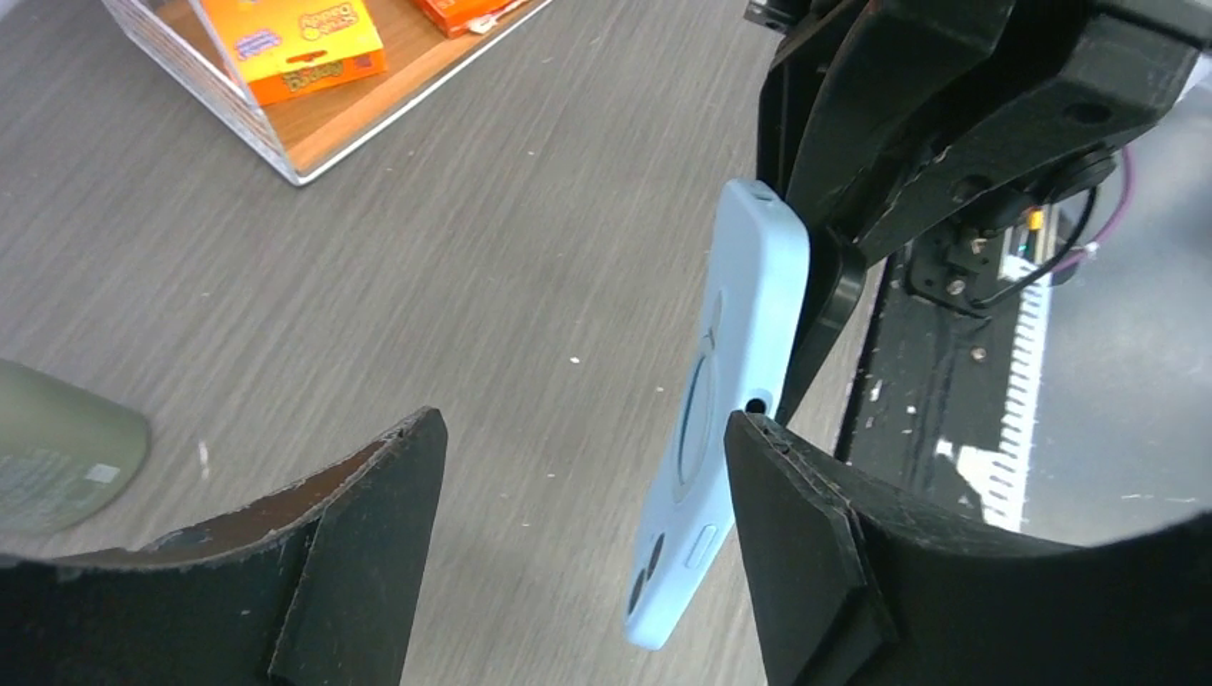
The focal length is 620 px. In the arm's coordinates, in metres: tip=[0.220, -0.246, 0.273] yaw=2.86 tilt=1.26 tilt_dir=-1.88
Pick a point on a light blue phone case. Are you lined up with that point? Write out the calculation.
Light blue phone case: pixel (759, 243)
Going straight down, the gripper lands at: (562, 527)
Offset right in the image ~ 0.039 m
Offset up in the image ~ 0.039 m
Image right, in the arm's axes = (cos(yaw), sin(yaw)) = (cos(2.86), sin(2.86)) = (-0.961, 0.278)
Image up, in the arm's axes = (-sin(yaw), cos(yaw)) = (-0.278, -0.961)
Move = offset right * image right + offset up * image up = 0.039 * (-0.961, 0.278) + 0.039 * (-0.278, -0.961) = (-0.048, -0.027) m
New position = tip + move = (0.220, -0.246) + (-0.048, -0.027) = (0.172, -0.273) m
Distance to move = sqrt((-0.048)**2 + (-0.027)**2) = 0.055 m
Lined up (within 0.02 m)? 0.055 >= 0.02, so no
